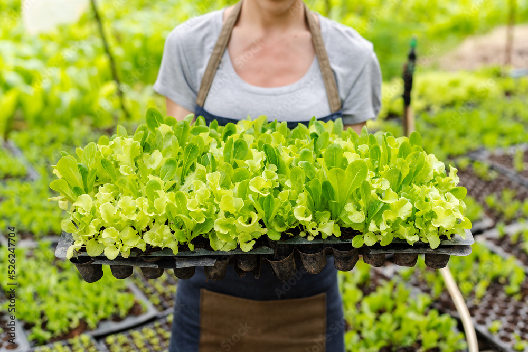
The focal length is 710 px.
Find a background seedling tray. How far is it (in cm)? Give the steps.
Position in the image: (114, 324)
Opposite edges: (0, 350), (155, 307)
Apparent span = √((155 − 0)² + (350 − 307)²) = 161 px
Actual span ≈ 38.3 cm
Distance = focal length × actual span ÷ apparent span = 710 × 38.3 ÷ 161 = 168.9 cm
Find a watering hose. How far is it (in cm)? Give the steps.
Position in the image: (461, 309)
Opposite edges: (445, 267), (477, 351)
Apparent span = √((477 − 445)² + (351 − 267)²) = 90 px
Actual span ≈ 20.5 cm
Distance = focal length × actual span ÷ apparent span = 710 × 20.5 ÷ 90 = 161.7 cm
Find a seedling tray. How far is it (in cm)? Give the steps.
Position in the image: (270, 252)
Opposite edges: (58, 255), (470, 249)
Apparent span = √((470 − 58)² + (255 − 249)²) = 412 px
Actual span ≈ 56.5 cm
Distance = focal length × actual span ÷ apparent span = 710 × 56.5 ÷ 412 = 97.4 cm
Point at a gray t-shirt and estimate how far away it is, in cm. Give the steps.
Position in the image: (271, 100)
Opposite edges: (160, 68), (380, 84)
Apparent span = √((380 − 160)² + (84 − 68)²) = 221 px
Actual span ≈ 39.4 cm
Distance = focal length × actual span ÷ apparent span = 710 × 39.4 ÷ 221 = 126.6 cm
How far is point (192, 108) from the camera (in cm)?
128.5
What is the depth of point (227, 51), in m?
1.273
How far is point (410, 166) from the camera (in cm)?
100.1
